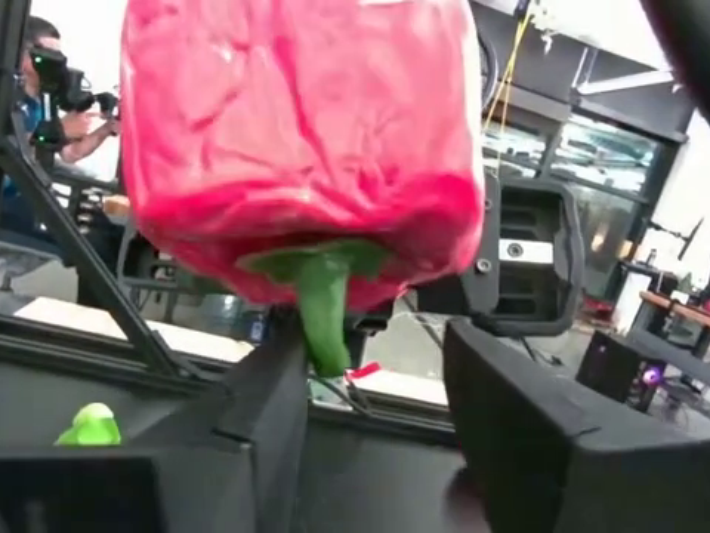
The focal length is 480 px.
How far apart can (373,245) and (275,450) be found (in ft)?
0.132

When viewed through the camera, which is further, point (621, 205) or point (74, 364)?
point (621, 205)

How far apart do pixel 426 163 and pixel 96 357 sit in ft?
1.843

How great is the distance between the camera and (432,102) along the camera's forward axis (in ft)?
0.266

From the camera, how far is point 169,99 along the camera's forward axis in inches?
3.08

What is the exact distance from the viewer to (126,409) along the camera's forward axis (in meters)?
0.483

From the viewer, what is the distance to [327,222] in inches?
3.22

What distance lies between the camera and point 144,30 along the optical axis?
78 mm

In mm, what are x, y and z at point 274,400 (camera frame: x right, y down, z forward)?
(-12, 19, 70)

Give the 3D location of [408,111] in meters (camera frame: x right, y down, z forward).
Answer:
(0.009, -0.026, 0.081)

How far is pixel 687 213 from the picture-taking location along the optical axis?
3.920 metres

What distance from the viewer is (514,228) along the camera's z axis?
20.3 cm

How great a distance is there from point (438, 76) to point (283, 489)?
7.3cm

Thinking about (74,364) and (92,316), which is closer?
(74,364)

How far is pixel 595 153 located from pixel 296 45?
15.698 ft

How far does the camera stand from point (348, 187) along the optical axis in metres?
0.080

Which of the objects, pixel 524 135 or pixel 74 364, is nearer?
pixel 74 364

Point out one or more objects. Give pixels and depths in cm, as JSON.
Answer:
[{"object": "green stem", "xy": [320, 320], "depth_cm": 9.4}, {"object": "pepper", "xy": [299, 133], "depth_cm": 7.9}]
